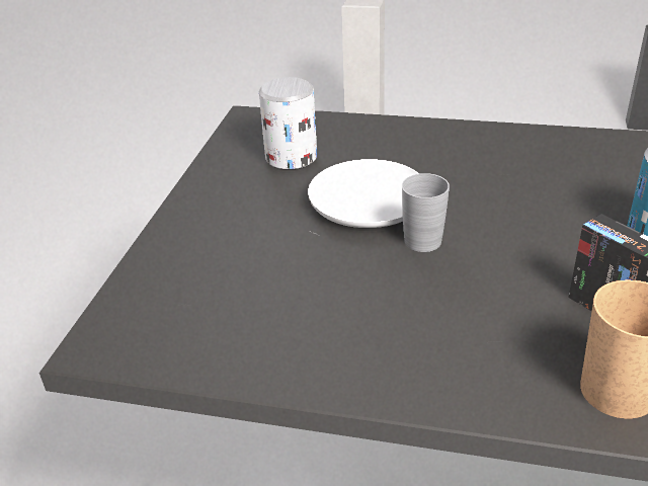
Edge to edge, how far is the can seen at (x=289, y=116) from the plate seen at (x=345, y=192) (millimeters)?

46 mm.

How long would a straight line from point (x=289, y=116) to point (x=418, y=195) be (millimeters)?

221 mm.

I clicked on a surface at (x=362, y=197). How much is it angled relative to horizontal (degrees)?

0 degrees.

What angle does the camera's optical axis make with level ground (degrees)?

36 degrees.

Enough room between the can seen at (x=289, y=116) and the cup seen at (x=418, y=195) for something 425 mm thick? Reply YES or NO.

NO.

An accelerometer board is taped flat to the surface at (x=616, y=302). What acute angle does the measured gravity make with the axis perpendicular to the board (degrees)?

88 degrees.

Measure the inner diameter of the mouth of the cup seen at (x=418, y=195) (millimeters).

51 mm.

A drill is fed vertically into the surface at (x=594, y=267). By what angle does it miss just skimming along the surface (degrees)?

0 degrees.

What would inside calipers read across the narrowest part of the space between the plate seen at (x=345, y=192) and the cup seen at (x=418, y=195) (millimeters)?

9 mm.

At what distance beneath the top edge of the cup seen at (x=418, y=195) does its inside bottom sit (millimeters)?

70 mm.

